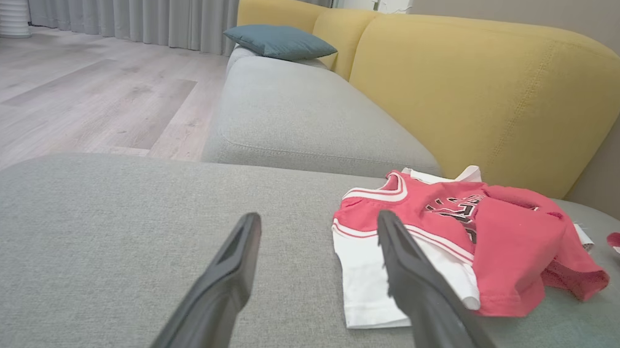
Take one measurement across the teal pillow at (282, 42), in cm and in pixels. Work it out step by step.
True span ≈ 55.8 cm
Edges: (232, 39), (331, 45)
Span in pixels = √((331 - 232)² + (45 - 39)²) = 99 px
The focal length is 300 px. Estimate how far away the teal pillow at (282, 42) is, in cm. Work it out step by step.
Depth = focal length × true span / span in pixels = 300 × 55.8 / 99 = 169.1 cm
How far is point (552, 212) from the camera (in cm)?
30.8
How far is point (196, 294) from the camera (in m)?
0.072
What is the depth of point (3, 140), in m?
1.014
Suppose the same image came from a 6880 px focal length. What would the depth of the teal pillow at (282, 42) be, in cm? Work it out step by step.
Depth = focal length × true span / span in pixels = 6880 × 55.8 / 99 = 3877.8 cm
